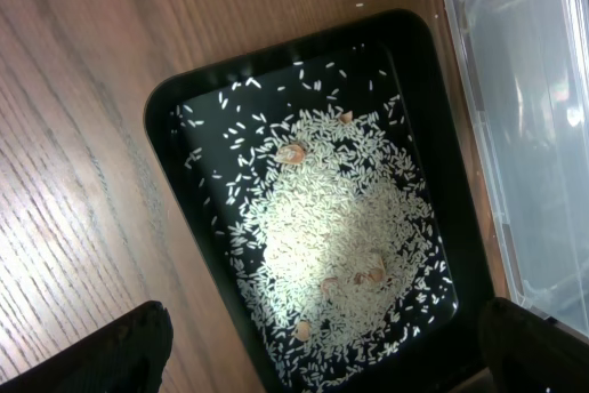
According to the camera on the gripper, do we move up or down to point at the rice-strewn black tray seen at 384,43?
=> up
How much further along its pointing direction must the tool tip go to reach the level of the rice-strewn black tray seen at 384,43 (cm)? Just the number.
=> 22.4
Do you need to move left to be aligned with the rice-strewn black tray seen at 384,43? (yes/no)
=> no
